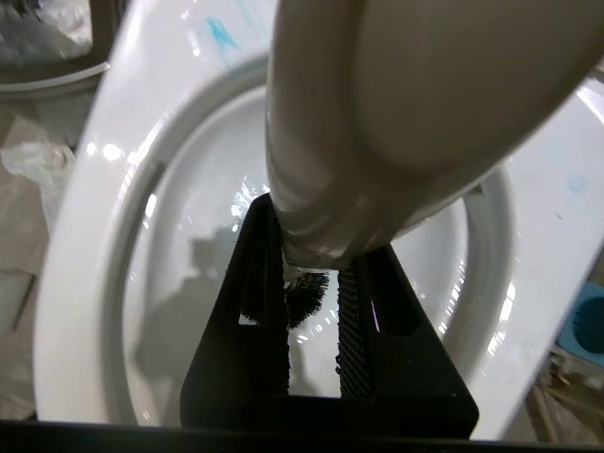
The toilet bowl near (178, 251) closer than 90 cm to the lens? yep
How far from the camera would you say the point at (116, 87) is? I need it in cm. Looks like 27 cm.
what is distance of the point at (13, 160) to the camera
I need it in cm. Maybe 64 cm.
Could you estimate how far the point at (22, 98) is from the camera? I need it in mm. About 385 mm from the camera.
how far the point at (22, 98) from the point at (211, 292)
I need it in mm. About 274 mm, straight-line.
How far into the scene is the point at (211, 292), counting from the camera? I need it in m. I'd say 0.41 m.
